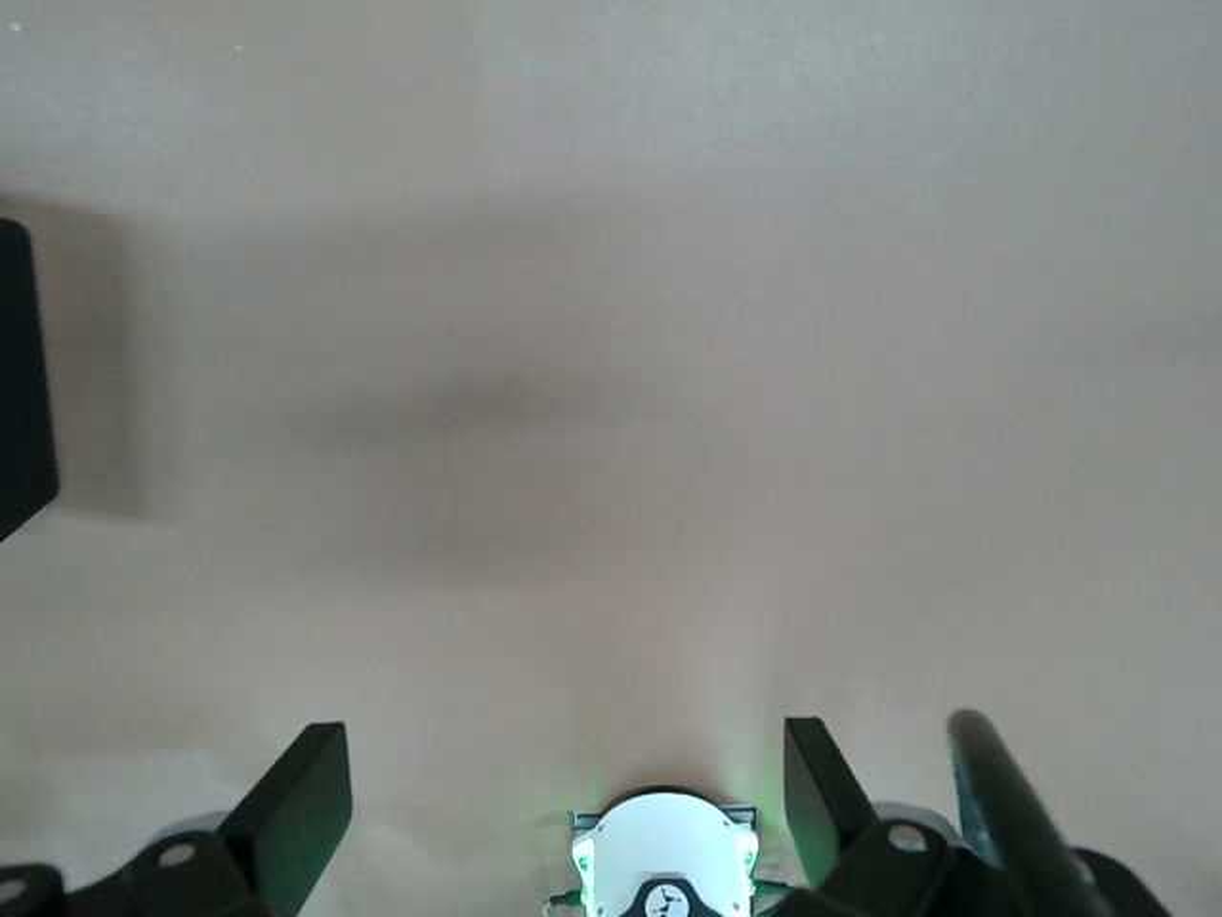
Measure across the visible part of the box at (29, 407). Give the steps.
Actual span ≈ 21.3 cm
Edge pixels: (29, 234), (29, 518)
Apparent span = 518 - 234 = 284 px
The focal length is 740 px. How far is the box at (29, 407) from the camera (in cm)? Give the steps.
Distance from the camera = focal length × actual span / apparent span = 740 × 21.3 / 284 = 55.5 cm
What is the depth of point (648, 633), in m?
0.652
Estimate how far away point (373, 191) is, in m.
0.505
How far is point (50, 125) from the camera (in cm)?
49.1
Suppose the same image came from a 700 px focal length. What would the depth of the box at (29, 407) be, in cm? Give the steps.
Distance from the camera = focal length × actual span / apparent span = 700 × 21.3 / 284 = 52.5 cm
